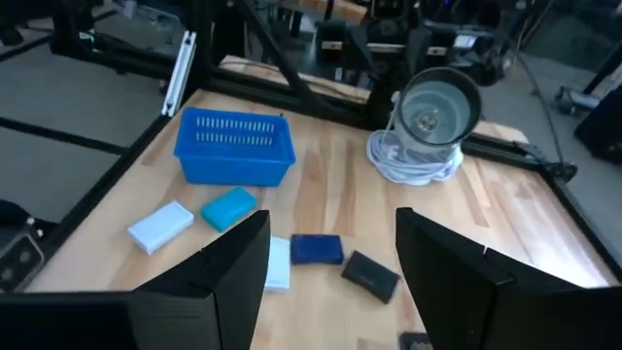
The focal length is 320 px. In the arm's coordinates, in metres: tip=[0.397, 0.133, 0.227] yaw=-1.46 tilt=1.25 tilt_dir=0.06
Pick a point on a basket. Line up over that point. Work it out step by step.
Basket: at (234, 147)
Where the gripper would land: below the image
Gap right in the image ≈ -0.099 m
Gap up in the image ≈ 0.346 m
Image right, in the arm's axes = (cos(yaw), sin(yaw)) = (cos(-1.46), sin(-1.46)) = (0.111, -0.994)
Image up, in the arm's axes = (-sin(yaw), cos(yaw)) = (0.994, 0.111)
Move = gap right * image right + gap up * image up = -0.099 * (0.111, -0.994) + 0.346 * (0.994, 0.111) = (0.333, 0.137) m
Goal = tip + move = (0.397, 0.133) + (0.333, 0.137) = (0.730, 0.270) m
Length of the move = sqrt(0.333^2 + 0.137^2) = 0.360 m
Lined up before moving (within 0.02 m)? 0.360 >= 0.02, so no
